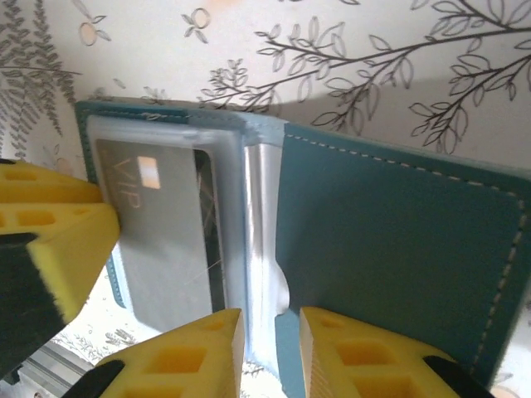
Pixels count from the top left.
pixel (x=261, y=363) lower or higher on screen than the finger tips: lower
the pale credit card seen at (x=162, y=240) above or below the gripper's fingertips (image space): above
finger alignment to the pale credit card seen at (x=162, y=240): left: 3.9 centimeters; up: 0.8 centimeters
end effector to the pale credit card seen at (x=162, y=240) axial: 3.1 centimeters
